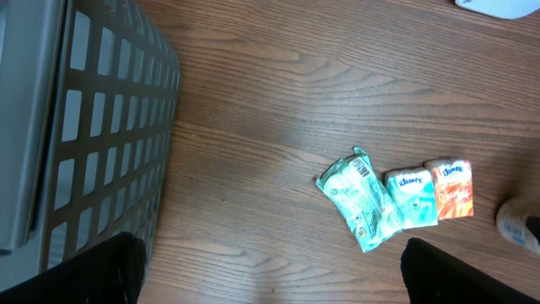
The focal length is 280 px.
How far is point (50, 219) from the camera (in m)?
0.117
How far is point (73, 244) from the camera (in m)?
0.156
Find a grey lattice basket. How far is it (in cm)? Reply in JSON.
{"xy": [116, 75], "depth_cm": 17.2}
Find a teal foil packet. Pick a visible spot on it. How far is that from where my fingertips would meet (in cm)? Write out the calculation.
Where the fingertips would meet: at (268, 250), depth ≈ 9.5 cm
Teal foil packet: at (349, 184), depth ≈ 35.7 cm
Forward = object depth − fingertip depth = 35.7 − 9.5 = 26.2 cm
Right of the fingertips ≈ 10.3 cm
Down from the fingertips ≈ 0.7 cm
Total distance = √(forward² + right² + down²) = √(26.2² + 10.3² + 0.7²) = 28.2 cm
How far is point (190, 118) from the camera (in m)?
0.371
